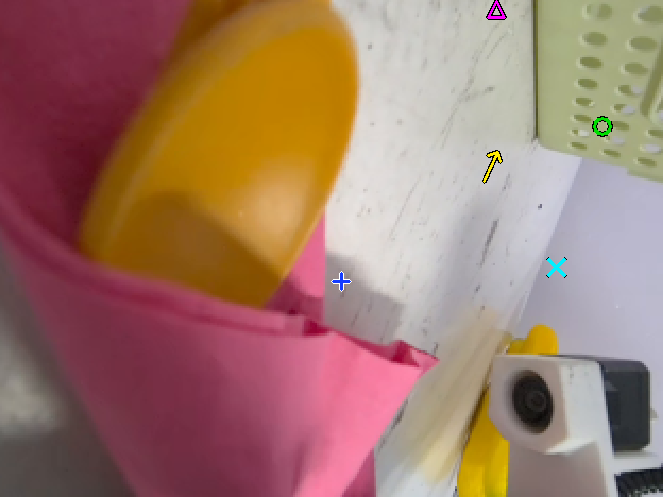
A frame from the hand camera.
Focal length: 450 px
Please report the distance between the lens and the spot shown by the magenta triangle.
About 16.3cm.
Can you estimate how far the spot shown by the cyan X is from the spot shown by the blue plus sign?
About 56.5cm.
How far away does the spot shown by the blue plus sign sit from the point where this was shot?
About 12.2cm.
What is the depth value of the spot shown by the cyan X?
About 61.6cm.
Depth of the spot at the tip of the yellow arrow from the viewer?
About 22.3cm.
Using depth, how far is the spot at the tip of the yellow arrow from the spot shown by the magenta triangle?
About 7.1cm.
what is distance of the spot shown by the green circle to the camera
About 24.3cm.
